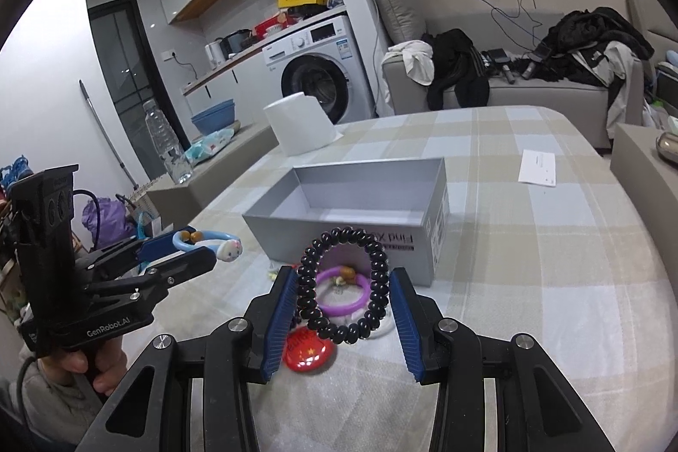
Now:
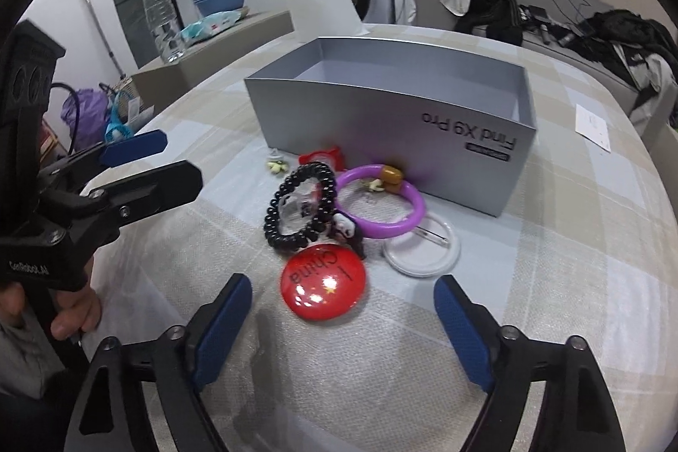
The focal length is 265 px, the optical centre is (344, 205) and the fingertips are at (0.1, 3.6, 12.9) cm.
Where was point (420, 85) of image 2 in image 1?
[371, 197]
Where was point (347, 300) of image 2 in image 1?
[323, 358]
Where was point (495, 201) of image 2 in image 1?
[423, 275]
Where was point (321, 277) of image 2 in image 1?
[306, 345]
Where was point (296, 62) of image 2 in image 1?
[279, 192]
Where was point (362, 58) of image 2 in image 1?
[329, 179]
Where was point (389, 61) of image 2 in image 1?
[349, 179]
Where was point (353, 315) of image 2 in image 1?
[327, 367]
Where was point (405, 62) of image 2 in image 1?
[360, 179]
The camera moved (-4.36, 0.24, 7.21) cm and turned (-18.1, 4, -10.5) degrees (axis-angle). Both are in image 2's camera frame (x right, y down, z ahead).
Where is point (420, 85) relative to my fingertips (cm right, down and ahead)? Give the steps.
Same point in image 1: (371, 197)
Lens distortion: too large to triangulate
Depth ≈ 20.1 cm
Right of the camera ≈ 6.4 cm
Down from the camera ≈ -10.1 cm
Offset = (right, down, depth) − fingertips = (6.4, -10.1, 20.1) − (0.1, 3.6, 12.9) = (6.3, -13.7, 7.2) cm
If I closed now, would that point be between the fingertips? no
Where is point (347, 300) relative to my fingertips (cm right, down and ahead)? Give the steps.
Same point in image 1: (323, 358)
Lens distortion: too large to triangulate
Depth ≈ 11.5 cm
Right of the camera ≈ 0.1 cm
Down from the camera ≈ 4.3 cm
Offset = (right, down, depth) − fingertips = (0.1, 4.3, 11.5) − (0.1, 3.6, 12.9) = (0.0, 0.7, -1.4) cm
If I closed now, would that point be between the fingertips? yes
